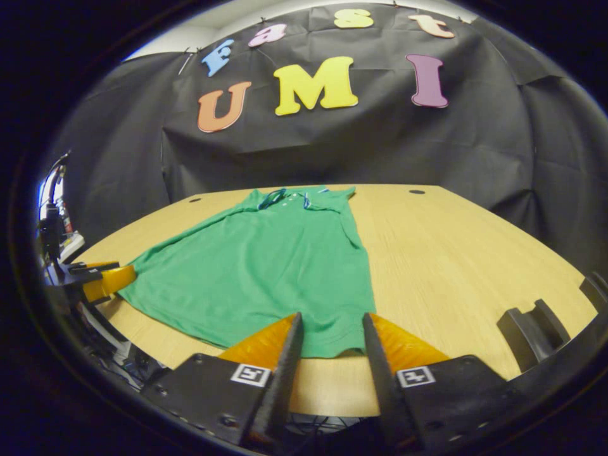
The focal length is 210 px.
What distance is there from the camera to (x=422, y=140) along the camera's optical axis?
605 mm

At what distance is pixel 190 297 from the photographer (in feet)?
0.648

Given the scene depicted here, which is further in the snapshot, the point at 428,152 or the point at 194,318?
the point at 428,152

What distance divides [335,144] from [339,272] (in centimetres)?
66.0

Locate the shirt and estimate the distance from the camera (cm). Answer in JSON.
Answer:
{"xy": [271, 272], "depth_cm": 24.2}

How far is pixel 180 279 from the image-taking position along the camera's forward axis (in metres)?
0.233

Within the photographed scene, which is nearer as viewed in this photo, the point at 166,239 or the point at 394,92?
the point at 166,239

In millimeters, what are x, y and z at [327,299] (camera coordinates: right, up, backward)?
(21, -80, -189)

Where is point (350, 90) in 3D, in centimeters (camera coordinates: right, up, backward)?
(15.2, 61.3, -60.6)

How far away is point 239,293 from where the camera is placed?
205mm

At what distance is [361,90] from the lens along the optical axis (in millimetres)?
593

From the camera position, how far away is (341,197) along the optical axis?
52.0 centimetres

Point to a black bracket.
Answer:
(530, 323)

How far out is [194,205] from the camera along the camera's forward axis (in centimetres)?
66.1

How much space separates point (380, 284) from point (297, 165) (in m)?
0.721

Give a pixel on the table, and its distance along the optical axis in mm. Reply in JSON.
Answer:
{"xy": [467, 253], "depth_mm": 217}

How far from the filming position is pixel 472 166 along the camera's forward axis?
53.2cm

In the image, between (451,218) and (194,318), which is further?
(451,218)

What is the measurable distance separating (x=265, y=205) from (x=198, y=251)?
231 mm

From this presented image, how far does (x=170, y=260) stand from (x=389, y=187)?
67.2 centimetres
